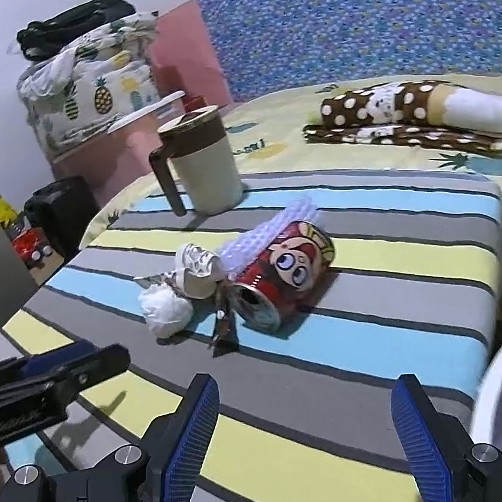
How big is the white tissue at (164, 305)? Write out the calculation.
Physical span ≈ 4.5 cm
Endpoints: (153, 284), (179, 331)
Span in the image = sqrt((179 - 153)^2 + (331 - 284)^2) = 54 px
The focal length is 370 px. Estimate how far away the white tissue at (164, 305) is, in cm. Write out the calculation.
Depth = focal length * physical span / span in the image = 370 * 4.5 / 54 = 30.8 cm
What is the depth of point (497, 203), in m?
0.34
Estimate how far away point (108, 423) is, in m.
0.24
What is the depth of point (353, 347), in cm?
24.8
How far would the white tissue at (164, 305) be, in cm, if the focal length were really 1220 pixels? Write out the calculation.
Depth = focal length * physical span / span in the image = 1220 * 4.5 / 54 = 101.7 cm
